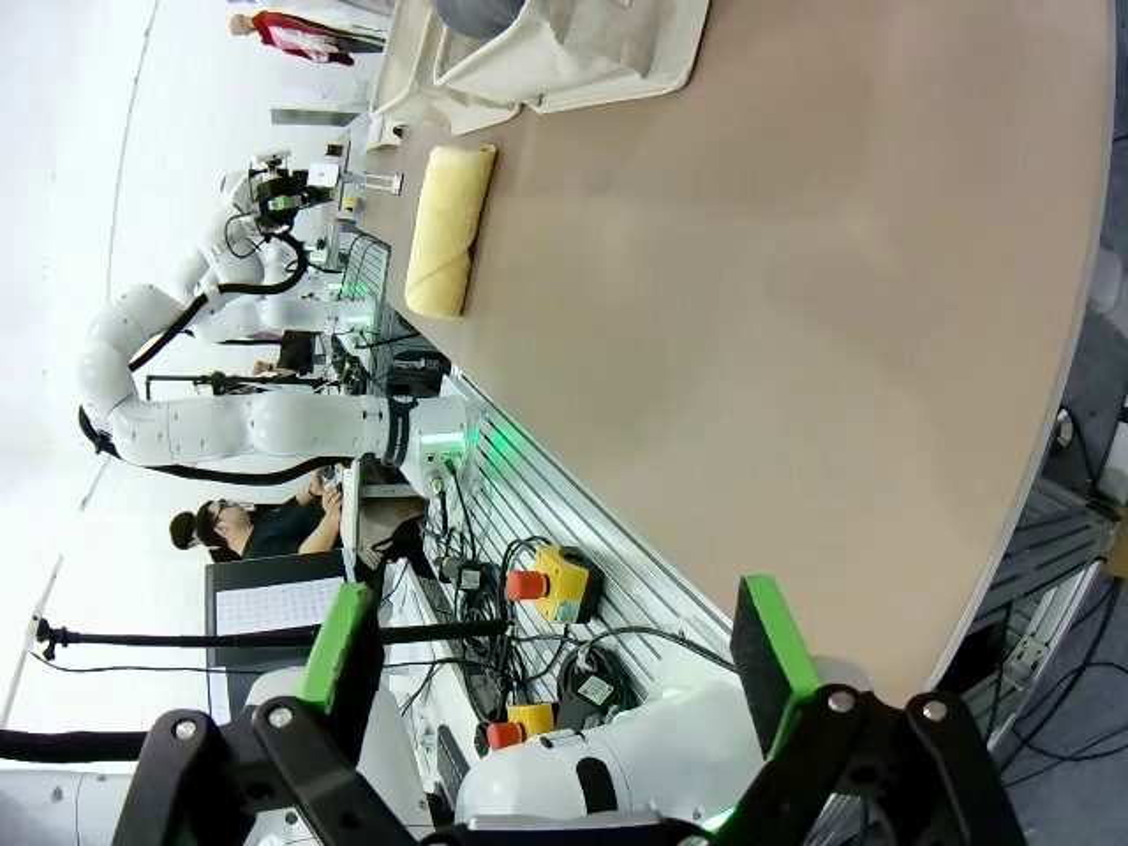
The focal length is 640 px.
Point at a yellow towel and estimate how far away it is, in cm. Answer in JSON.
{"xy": [455, 180], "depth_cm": 70.6}
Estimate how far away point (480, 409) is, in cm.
112.5
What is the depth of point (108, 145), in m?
3.932
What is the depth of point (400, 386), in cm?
225.0
